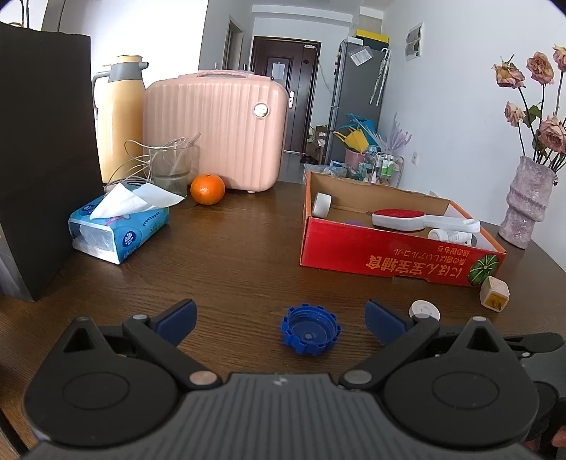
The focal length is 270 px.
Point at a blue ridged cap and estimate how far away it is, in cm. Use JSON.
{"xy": [311, 329], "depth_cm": 23.9}
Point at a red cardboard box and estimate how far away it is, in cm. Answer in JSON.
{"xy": [362, 248], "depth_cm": 32.1}
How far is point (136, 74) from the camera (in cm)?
46.3
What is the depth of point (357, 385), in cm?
5.6
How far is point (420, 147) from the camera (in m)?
1.663
